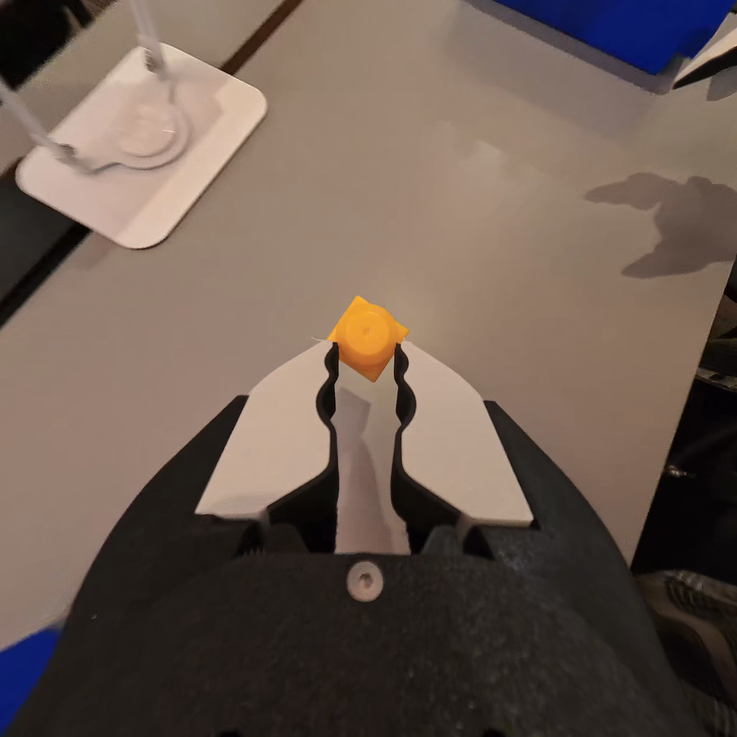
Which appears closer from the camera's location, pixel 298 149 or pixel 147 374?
pixel 147 374

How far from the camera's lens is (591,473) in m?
0.28

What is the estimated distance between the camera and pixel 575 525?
0.06 m

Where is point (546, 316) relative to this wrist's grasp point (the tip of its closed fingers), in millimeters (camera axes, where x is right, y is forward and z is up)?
(178, 164, 41)

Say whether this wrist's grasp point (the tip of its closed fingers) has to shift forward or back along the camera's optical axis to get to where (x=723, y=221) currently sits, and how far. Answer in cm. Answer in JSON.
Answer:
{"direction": "forward", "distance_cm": 19.7}

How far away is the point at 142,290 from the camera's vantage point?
29.3 centimetres

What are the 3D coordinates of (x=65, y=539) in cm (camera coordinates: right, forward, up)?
(-24.1, 24.6, -13.6)

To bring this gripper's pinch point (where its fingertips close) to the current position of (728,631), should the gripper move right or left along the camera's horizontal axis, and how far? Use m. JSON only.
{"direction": "right", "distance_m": 0.296}

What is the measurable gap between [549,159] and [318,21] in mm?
323

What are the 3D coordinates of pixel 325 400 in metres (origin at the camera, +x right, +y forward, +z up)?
(-0.013, 0.097, -0.010)

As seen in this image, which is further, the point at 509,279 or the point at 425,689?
the point at 509,279

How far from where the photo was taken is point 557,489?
6.9 cm

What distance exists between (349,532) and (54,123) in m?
0.51

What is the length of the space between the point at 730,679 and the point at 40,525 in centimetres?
57.6

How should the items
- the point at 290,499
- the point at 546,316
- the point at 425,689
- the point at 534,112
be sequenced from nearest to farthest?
the point at 425,689
the point at 290,499
the point at 546,316
the point at 534,112

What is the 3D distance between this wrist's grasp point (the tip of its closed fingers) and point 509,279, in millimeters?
237

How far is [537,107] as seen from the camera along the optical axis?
1.189ft

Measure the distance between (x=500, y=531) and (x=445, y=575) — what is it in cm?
1.7

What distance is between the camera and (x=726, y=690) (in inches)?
10.26

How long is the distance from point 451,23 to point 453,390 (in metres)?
0.53

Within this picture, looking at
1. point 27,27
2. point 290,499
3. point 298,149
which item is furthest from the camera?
point 27,27

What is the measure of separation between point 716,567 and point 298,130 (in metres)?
0.58

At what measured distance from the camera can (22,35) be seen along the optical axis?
721 millimetres

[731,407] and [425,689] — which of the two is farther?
[731,407]

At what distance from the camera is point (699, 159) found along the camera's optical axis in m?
0.36

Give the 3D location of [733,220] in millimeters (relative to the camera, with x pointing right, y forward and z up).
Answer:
(403, 341, 163)

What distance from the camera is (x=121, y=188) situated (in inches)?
12.21
